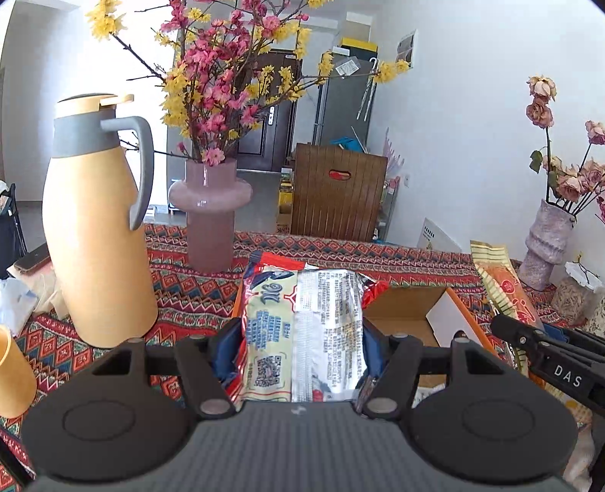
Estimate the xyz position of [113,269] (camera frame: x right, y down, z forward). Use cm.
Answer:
(-21.7, 2.5, 27.5)

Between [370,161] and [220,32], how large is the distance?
969mm

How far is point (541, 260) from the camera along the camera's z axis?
576mm

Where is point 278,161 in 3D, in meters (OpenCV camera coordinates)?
(-0.395, -1.379, 4.540)

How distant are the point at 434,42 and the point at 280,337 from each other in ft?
6.792

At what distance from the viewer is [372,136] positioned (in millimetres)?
2706

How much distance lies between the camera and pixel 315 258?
0.609m

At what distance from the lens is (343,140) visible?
279.5 centimetres

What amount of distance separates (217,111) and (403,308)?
0.411 meters

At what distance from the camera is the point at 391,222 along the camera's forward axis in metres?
2.119

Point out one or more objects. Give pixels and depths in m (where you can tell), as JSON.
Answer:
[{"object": "tall yellow thermos jug", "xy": [93, 228], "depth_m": 0.245}, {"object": "open cardboard box", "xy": [414, 308], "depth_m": 0.436}, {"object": "sausage packet", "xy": [506, 289], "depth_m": 0.185}, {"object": "wooden chair", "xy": [338, 193], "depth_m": 1.203}, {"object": "yellow cup", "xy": [9, 373]}]

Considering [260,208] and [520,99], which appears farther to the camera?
[260,208]

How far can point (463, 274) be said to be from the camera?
62.9 cm

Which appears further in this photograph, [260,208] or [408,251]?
[260,208]

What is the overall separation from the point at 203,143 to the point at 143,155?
6.76 inches

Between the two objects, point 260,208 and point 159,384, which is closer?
point 159,384

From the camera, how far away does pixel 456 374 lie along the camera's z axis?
0.225 feet

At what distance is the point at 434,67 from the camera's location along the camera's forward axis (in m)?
1.425
